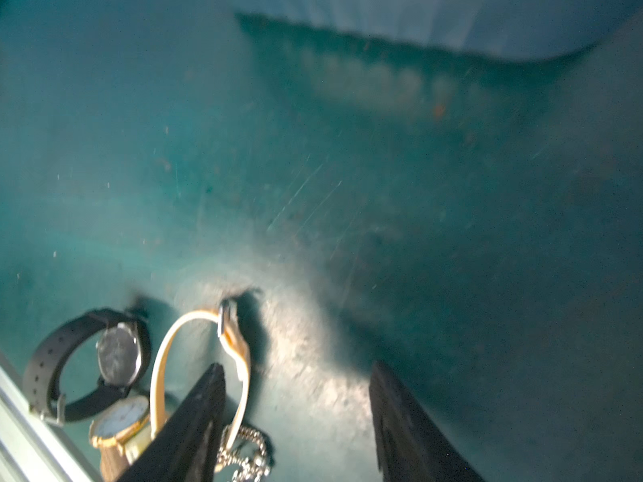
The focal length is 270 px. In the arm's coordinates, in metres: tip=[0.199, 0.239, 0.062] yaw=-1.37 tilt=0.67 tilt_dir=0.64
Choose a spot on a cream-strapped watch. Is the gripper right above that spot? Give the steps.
Cream-strapped watch: at (235, 344)
Where the gripper would land: (323, 347)
Gap right in the image ≈ -0.044 m
Gap up in the image ≈ 0.002 m
Image right, in the arm's axes = (cos(yaw), sin(yaw)) = (cos(-1.37), sin(-1.37)) = (0.199, -0.980)
Image up, in the arm's axes = (-sin(yaw), cos(yaw)) = (0.980, 0.199)
Move = gap right × image right + gap up × image up = -0.044 × (0.199, -0.980) + 0.002 × (0.980, 0.199) = (-0.007, 0.044) m
Target = tip + move = (0.199, 0.239) + (-0.007, 0.044) = (0.192, 0.283) m
Distance to move = √((-0.007)² + 0.044²) = 0.045 m
Lined up (within 0.02 m)? 0.045 ≥ 0.02, so no
